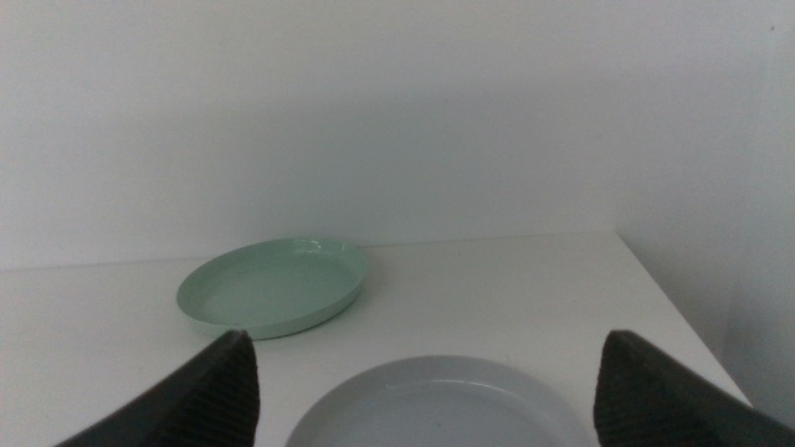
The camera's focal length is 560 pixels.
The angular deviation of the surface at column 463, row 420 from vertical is 89 deg.
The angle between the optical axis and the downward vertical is 68 deg.
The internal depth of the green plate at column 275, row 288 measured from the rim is 1.4cm.
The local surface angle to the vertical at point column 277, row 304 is 89 deg.
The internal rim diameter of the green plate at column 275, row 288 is 18.0cm.
